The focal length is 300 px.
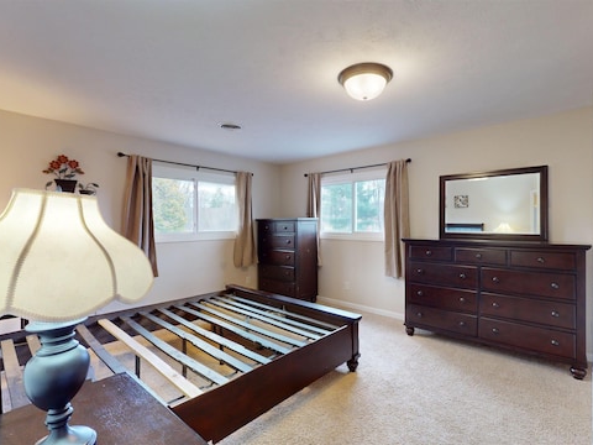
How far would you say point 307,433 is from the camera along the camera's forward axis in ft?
6.14

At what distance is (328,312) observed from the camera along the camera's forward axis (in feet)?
9.07

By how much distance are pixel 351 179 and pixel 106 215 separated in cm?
311

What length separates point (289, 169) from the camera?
5.32 metres

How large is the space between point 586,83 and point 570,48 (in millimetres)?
665

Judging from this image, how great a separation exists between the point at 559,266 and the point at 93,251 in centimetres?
319

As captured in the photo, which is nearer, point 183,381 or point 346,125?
point 183,381

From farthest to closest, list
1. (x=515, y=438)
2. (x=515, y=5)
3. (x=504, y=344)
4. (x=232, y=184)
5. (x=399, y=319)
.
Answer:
(x=232, y=184) > (x=399, y=319) > (x=504, y=344) > (x=515, y=438) > (x=515, y=5)

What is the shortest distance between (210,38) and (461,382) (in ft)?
9.84

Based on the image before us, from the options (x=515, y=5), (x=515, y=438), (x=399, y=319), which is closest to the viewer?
(x=515, y=5)

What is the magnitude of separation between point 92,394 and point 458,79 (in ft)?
8.79

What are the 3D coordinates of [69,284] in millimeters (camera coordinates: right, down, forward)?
(-460, 128, 669)

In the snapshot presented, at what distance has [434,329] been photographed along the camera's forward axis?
3115 mm

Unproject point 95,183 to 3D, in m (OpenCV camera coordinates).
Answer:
(-2.22, -0.44, 3.62)

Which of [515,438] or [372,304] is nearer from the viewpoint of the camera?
[515,438]

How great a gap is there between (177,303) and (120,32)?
2.50 m

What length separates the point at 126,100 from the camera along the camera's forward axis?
2.73 meters

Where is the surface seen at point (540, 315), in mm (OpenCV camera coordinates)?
(2140, 815, 2470)

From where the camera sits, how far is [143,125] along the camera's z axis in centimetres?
339

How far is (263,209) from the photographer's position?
5285 millimetres

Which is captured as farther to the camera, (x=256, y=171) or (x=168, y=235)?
(x=256, y=171)

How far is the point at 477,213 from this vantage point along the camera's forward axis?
3193 millimetres

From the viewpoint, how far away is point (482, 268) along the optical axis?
2818 millimetres
